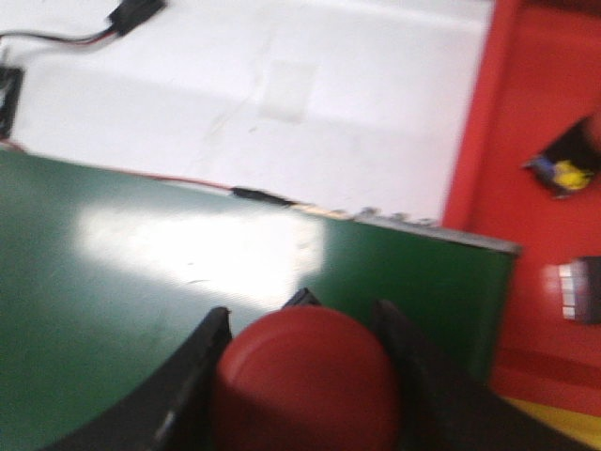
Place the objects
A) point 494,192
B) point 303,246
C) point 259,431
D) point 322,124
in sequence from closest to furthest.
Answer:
1. point 259,431
2. point 303,246
3. point 494,192
4. point 322,124

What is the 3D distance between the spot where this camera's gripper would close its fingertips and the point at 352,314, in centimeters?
10.1

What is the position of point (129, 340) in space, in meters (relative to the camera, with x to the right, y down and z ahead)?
(-0.080, 0.059, 0.220)

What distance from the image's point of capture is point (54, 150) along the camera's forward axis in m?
0.313

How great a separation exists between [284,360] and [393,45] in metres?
0.268

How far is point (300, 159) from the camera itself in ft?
0.978

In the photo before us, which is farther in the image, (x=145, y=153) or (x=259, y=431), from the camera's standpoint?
(x=145, y=153)

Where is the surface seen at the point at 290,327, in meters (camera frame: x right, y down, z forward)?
(-0.001, 0.022, 0.090)

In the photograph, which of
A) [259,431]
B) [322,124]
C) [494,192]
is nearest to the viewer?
[259,431]

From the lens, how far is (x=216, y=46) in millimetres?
318

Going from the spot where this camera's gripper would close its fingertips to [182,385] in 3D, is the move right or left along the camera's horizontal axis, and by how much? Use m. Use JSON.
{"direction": "left", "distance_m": 0.022}

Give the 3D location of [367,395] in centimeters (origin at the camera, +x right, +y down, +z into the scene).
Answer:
(1.3, 3.3, 8.5)

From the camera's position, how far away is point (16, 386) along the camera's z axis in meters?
0.221

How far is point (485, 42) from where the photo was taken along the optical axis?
270 millimetres

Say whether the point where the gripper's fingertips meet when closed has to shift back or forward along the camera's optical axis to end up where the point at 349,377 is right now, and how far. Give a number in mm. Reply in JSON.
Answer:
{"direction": "back", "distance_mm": 31}

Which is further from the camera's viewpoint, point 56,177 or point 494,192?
point 494,192

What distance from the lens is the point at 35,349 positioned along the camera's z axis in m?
0.223

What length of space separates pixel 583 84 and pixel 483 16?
0.247 ft

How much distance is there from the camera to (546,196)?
10.90 inches

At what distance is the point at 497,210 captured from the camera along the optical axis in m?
0.277

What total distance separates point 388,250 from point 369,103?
12.3cm

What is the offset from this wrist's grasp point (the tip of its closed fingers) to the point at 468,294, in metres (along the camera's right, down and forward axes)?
(0.074, 0.004, 0.094)

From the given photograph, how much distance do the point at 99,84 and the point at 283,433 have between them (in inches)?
11.79

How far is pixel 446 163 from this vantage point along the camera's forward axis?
0.948ft

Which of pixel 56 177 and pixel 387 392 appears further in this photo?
pixel 56 177

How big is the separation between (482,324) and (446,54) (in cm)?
17.9

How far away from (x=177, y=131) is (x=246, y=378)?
0.248 meters
